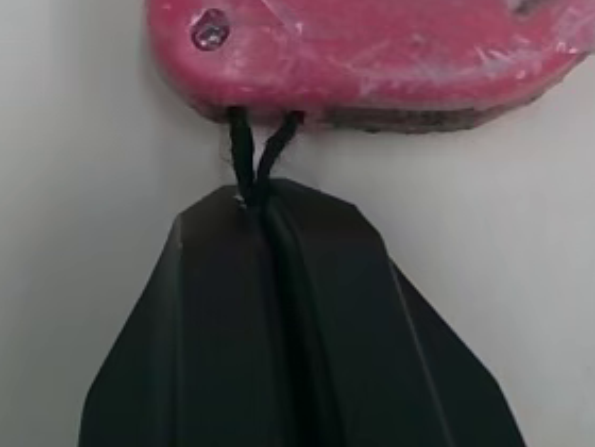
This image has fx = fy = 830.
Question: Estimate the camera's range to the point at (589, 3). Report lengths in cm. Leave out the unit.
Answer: 9.9

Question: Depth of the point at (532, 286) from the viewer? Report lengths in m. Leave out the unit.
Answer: 0.107

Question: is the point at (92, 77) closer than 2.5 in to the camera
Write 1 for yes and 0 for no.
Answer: 0

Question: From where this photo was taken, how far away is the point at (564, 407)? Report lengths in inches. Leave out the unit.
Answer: 4.1

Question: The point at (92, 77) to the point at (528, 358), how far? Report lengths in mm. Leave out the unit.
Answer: 64

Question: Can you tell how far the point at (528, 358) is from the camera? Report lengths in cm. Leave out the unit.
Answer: 10.6

